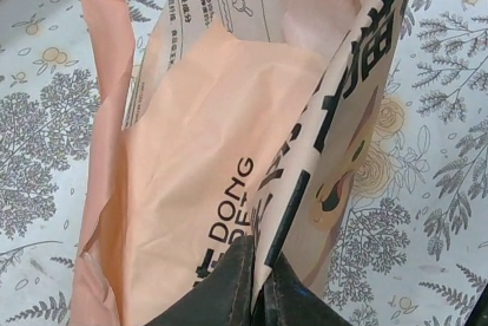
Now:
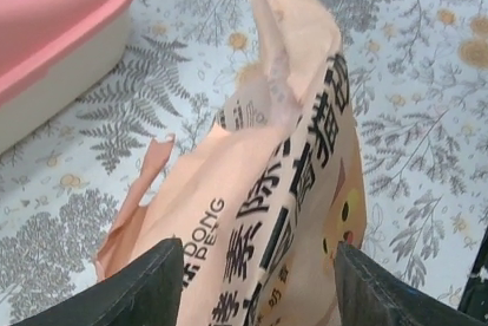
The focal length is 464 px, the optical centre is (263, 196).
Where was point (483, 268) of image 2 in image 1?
out of view
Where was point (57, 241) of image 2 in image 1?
[36, 130]
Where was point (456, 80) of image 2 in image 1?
out of view
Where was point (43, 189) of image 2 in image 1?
[20, 63]
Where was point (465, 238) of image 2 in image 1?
out of view
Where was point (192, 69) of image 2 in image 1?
out of view
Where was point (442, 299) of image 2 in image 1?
[484, 247]
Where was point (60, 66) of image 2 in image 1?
out of view
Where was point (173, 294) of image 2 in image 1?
on the gripper
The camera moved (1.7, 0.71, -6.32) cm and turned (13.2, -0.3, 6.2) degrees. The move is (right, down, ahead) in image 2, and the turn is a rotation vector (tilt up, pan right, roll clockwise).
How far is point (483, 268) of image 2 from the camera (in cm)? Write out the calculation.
Match in image 1: out of view, so can't triangulate
Depth ≈ 36.3 cm
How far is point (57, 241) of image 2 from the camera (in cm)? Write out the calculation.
Match in image 1: (36, 130)
Lens distortion: small
Corrected for the turn = (36, 130) rotated by (-13.2, 0.3, -6.2) degrees = (39, 262)
Shift in y = 262 - 241 = 21 px
Pixels from centre = 262 - 196 = 66 px
Depth = (focal length × move down - pixels from centre × move ahead) / shift = (464 × 0.71 - 66 × (-6.32)) / 21 = (329.44 - (-417.12)) / 21 = 746.56 / 21 = 35.6 cm
